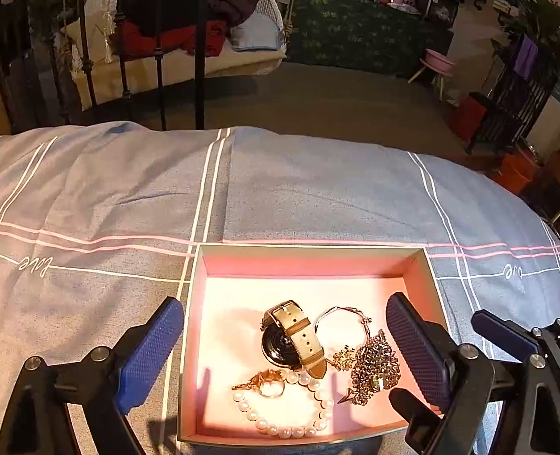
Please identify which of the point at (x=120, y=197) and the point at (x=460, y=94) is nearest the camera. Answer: point at (x=120, y=197)
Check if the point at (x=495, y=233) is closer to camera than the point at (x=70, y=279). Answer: No.
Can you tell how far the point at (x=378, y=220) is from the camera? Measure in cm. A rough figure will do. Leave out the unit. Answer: 31
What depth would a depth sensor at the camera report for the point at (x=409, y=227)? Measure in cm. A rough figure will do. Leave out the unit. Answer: 31
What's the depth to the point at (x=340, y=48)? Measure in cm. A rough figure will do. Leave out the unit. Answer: 199
